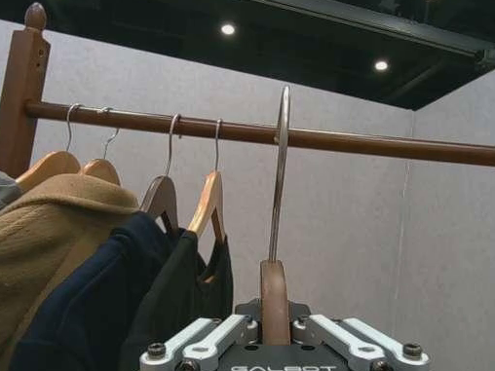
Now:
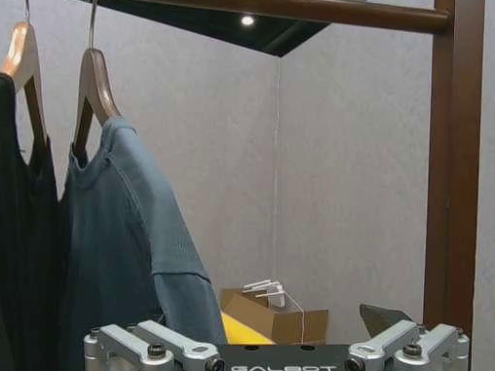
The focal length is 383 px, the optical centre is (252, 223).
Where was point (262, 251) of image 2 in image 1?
[382, 302]
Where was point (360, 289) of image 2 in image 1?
[492, 367]
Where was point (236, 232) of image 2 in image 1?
[356, 280]
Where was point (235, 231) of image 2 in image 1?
[355, 279]
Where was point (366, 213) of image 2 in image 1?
out of view
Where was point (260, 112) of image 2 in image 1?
[389, 161]
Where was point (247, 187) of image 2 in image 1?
[371, 236]
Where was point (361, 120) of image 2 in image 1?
out of view
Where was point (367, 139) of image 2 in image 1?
out of view
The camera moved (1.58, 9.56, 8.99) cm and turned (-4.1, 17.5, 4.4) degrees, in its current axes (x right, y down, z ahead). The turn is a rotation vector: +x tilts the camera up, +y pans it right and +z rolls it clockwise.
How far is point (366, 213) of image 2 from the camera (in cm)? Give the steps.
Match in image 1: out of view, so can't triangulate
Estimated depth ≈ 138.9 cm
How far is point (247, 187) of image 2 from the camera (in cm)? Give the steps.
Match in image 1: (371, 236)
Lens distortion: small
Without the rotation = (371, 236) rotated by (4.1, -17.5, -4.4) degrees = (250, 204)
Disparity in y = 204 - 187 = 17 px
Pixels from centre = 204 - 223 = -19 px
Depth = (focal length × move down - pixels from centre × move ahead) / disparity = (383 × 9.56 - (-19) × 8.99) / 17 = (3661.48 - (-170.81)) / 17 = 3832.29 / 17 = 225.4 cm
